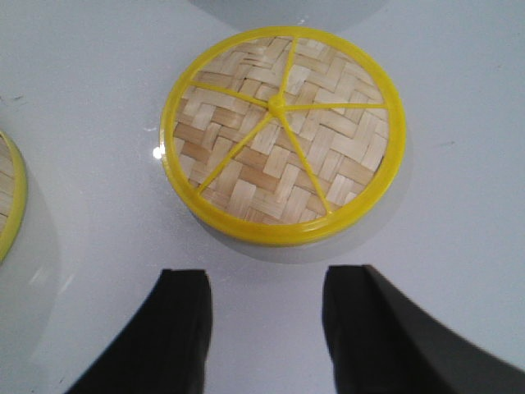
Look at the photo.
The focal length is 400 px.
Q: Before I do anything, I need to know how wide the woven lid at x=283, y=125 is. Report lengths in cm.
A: 22.0 cm
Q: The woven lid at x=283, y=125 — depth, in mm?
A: 344 mm
